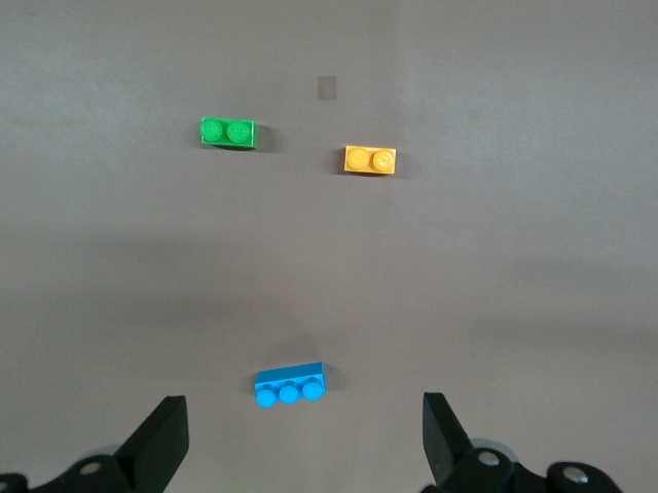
Q: Please estimate the real-world length of the yellow block, taking its longest visible dimension.
a: 3.8 inches b: 2.4 inches
A: b
Q: How far off is the green brick at (222, 133) from the yellow block at (362, 159)?
a: 24.0 inches b: 3.6 inches c: 12.8 inches d: 6.8 inches
A: d
Q: Tell me how long the green brick at (222, 133) is, end to end.
a: 5.9 inches b: 2.7 inches
A: b
Q: How far should the jaws open to grab the green brick at (222, 133)?
a: 0.4 inches b: 0.7 inches c: 1.3 inches d: 0.2 inches
A: c
Q: If you measured the blue brick at (289, 384) with a tape, what would you get along its longest side?
a: 7.6 inches b: 3.7 inches
A: b
